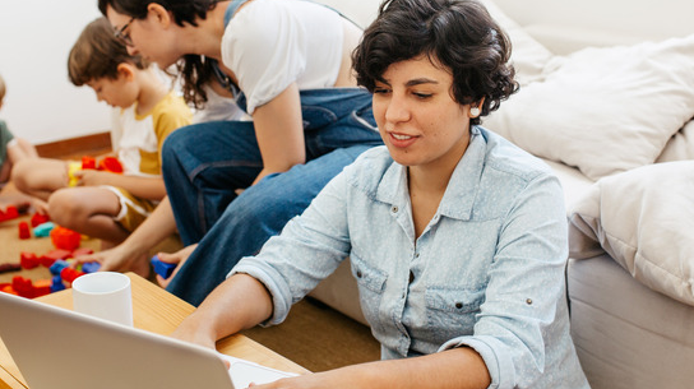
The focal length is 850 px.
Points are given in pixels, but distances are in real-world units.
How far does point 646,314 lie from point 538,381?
36 cm

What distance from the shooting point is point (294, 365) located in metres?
1.18

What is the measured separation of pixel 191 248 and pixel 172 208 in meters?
0.17

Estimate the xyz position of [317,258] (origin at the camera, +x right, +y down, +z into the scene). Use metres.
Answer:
(-0.05, 0.10, 1.36)

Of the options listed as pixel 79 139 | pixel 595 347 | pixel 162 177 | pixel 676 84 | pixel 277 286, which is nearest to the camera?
pixel 277 286

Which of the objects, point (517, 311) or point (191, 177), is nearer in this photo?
point (517, 311)

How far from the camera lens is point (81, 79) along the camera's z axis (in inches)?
99.3

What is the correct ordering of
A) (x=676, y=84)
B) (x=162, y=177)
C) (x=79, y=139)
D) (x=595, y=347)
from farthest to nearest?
(x=79, y=139), (x=162, y=177), (x=676, y=84), (x=595, y=347)

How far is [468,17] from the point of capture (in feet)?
3.94

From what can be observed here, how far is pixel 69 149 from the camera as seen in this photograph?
3813 mm

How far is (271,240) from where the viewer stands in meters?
1.38

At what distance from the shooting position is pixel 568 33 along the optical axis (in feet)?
8.23

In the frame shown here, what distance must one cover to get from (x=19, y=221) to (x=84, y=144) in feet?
3.07

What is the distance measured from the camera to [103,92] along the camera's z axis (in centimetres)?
252

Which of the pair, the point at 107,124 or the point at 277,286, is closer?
the point at 277,286

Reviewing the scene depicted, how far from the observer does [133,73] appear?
249 cm

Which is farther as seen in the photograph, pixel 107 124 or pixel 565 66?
pixel 107 124

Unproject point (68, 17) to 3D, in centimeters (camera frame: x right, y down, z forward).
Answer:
(-121, -77, 373)

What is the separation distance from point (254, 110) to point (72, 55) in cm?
88

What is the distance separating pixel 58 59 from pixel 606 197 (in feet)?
9.38

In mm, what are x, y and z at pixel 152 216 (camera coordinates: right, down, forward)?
(-514, 57, 2272)

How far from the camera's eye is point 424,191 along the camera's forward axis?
133 cm

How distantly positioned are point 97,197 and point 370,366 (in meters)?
1.57
